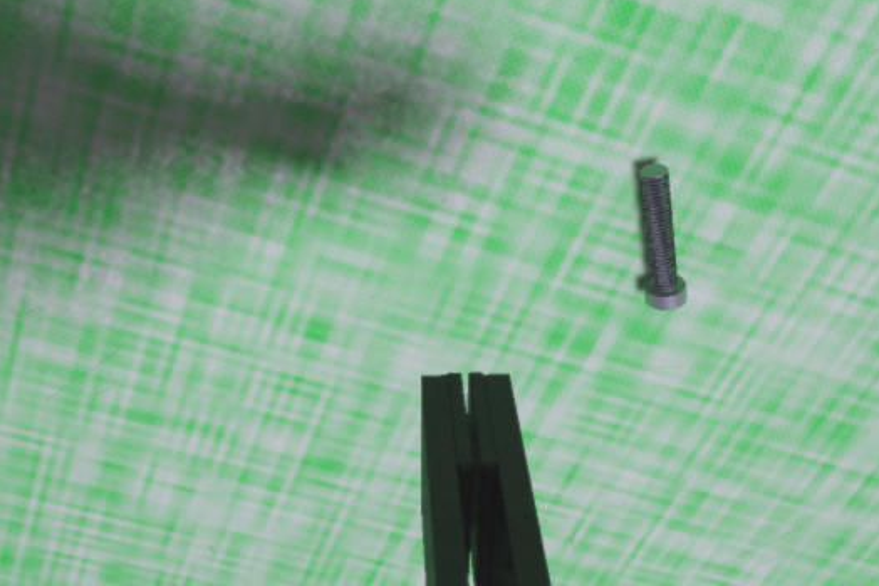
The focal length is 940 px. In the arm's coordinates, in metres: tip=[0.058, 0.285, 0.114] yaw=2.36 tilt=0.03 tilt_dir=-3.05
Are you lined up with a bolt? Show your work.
Bolt: at (660, 242)
Where the gripper would land: (419, 153)
Gap right in the image ≈ 0.052 m
Gap up in the image ≈ -0.021 m
Image right, in the arm's axes = (cos(yaw), sin(yaw)) = (cos(2.36), sin(2.36)) = (-0.710, 0.704)
Image up, in the arm's axes = (-sin(yaw), cos(yaw)) = (-0.704, -0.710)
Move = gap right × image right + gap up × image up = 0.052 × (-0.710, 0.704) + (-0.021) × (-0.704, -0.710) = (-0.022, 0.052) m
Target = tip + move = (0.058, 0.285) + (-0.022, 0.052) = (0.036, 0.337) m
Length of the move = √((-0.022)² + 0.052²) = 0.056 m
Lined up (within 0.02 m)? 0.056 ≥ 0.02, so no
